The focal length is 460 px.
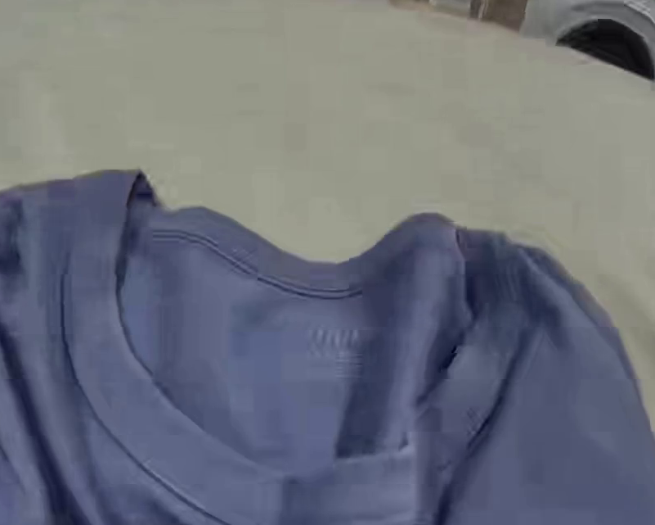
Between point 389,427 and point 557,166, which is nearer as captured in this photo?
point 389,427

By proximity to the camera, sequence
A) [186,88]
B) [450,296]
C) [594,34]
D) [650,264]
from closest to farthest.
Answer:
1. [450,296]
2. [650,264]
3. [186,88]
4. [594,34]

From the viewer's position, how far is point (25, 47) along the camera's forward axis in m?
0.32

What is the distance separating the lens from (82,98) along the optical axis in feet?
0.80

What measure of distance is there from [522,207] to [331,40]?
0.890ft

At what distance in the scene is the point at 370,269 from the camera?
171 millimetres

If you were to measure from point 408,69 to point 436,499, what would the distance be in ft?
1.12

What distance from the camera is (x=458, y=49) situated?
19.37 inches

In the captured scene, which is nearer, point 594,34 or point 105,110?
point 105,110

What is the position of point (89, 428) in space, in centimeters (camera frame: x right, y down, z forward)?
(-7.1, 4.8, 12.0)

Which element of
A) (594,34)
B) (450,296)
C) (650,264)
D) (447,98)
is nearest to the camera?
(450,296)

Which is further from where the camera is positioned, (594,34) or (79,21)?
(594,34)

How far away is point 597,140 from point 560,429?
0.30 meters

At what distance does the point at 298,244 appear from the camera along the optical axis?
174mm

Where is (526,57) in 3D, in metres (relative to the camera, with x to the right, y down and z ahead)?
(0.277, -0.289, 0.581)

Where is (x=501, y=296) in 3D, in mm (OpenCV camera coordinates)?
(67, 12, 171)

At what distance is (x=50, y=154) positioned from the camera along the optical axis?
19.8 centimetres

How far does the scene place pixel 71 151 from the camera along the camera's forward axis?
20.1 centimetres

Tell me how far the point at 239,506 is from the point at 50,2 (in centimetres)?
62.5

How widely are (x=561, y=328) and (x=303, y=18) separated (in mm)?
442

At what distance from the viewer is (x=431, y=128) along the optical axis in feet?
0.91

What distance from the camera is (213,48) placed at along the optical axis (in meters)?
0.34

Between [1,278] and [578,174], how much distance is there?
31.9 centimetres
